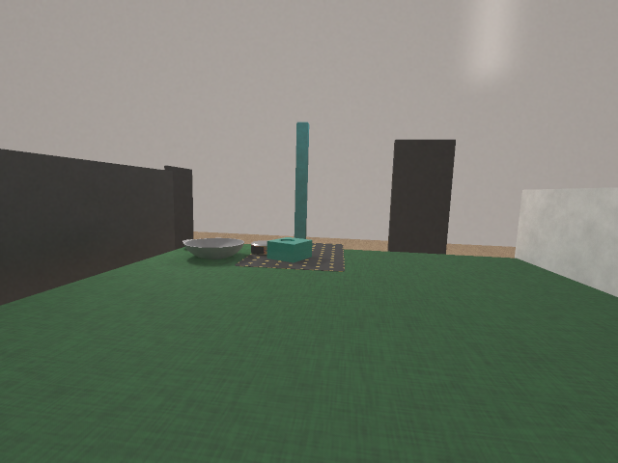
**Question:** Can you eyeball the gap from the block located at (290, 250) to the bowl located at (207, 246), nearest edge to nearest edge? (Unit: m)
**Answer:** 0.073 meters

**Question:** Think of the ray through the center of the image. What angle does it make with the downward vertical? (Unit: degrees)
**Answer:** 83°

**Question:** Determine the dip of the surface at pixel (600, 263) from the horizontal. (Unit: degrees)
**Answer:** 90°

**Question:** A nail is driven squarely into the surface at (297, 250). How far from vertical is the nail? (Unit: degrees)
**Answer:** 90°

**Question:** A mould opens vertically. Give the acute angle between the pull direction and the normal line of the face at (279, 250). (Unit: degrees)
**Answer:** 90°

